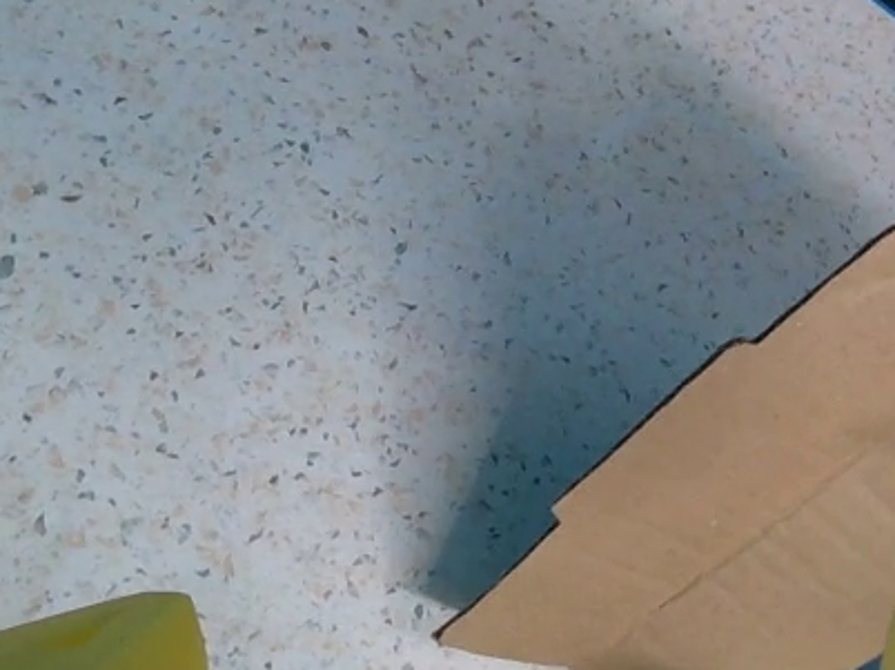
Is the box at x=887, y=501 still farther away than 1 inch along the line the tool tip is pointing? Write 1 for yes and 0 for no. 1
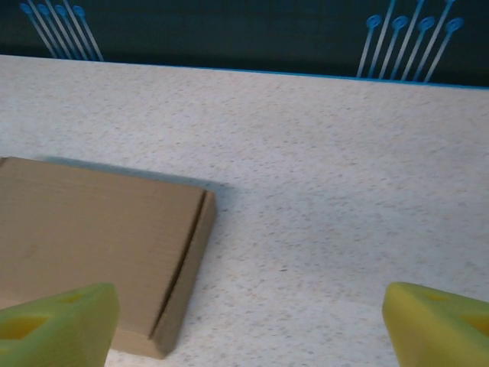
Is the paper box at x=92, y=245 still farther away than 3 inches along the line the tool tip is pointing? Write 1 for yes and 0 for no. 1
